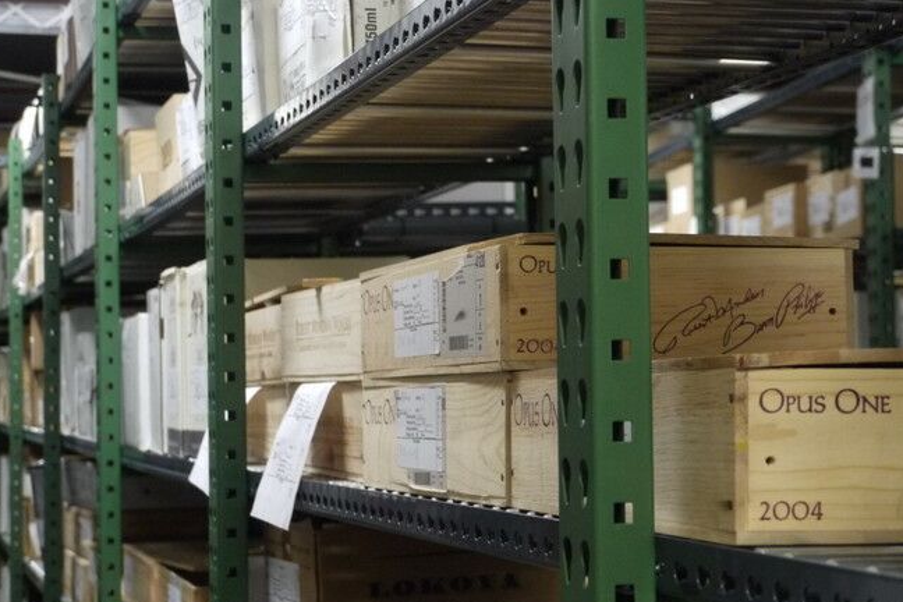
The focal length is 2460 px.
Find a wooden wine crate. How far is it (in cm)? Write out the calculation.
Location: (683, 301)
Edge pixels: (365, 318), (850, 289)
Size in pixels = √((850 - 365)² + (318 - 289)²) = 486 px
Actual size ≈ 50.9 cm
Depth = focal length · actual size / size in pixels = 2460 · 50.9 / 486 = 257.6 cm
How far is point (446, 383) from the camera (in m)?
2.72
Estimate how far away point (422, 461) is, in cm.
275.4
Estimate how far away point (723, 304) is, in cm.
252.7
